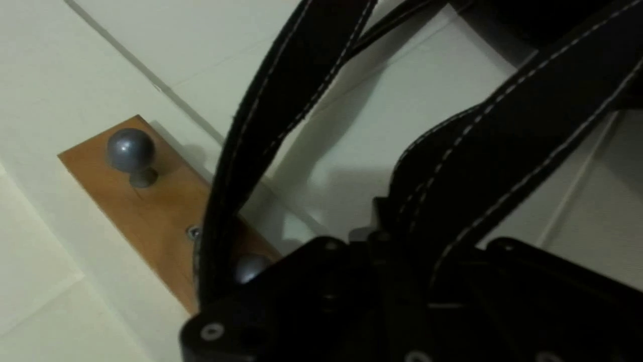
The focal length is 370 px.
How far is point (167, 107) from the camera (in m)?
0.227
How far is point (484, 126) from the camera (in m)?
0.106
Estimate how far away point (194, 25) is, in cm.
30.0
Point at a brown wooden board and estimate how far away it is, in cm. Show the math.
Location: (155, 215)
Edge pixels: (124, 236), (197, 173)
Size in pixels = sqrt((197 - 124)^2 + (236 - 173)^2) = 96 px
Actual size: about 4.4 cm
Distance = focal length * actual size / size in pixels = 370 * 4.4 / 96 = 17.0 cm
